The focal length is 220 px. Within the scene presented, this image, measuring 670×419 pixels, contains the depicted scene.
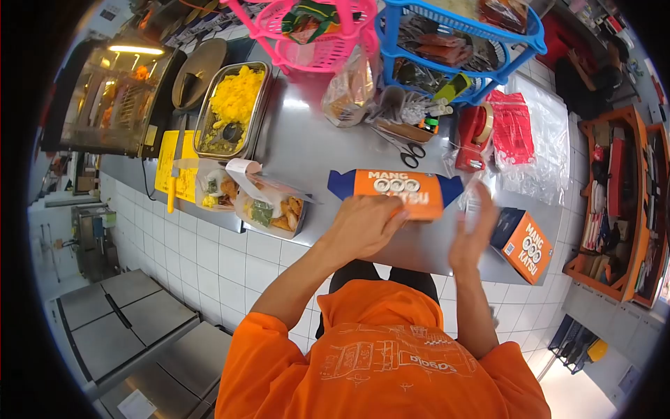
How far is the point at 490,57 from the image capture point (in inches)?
11.64

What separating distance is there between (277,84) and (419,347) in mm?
754

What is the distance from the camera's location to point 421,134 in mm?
466

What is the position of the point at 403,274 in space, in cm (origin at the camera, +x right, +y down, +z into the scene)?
(17.5, 26.1, 80.5)

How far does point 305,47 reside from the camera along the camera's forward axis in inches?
17.32

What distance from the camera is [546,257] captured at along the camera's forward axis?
0.377 metres

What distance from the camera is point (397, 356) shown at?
0.254 metres

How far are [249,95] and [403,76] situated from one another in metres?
0.405

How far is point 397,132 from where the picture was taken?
483 mm

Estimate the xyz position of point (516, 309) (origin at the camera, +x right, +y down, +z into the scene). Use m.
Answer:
(1.381, 0.890, 1.334)

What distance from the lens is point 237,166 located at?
0.360 m

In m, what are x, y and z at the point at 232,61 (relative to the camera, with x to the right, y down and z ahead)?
(-0.430, -0.501, 0.506)

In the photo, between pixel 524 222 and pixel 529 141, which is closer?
pixel 524 222

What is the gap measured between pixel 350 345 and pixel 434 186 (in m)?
0.327

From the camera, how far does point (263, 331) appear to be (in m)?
0.270

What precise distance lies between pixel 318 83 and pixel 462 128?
431 millimetres

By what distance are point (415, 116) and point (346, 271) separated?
24.81 inches

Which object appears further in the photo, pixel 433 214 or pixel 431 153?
pixel 431 153

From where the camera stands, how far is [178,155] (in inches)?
22.12

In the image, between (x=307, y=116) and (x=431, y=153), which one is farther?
(x=307, y=116)

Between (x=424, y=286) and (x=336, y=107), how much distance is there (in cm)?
65.1
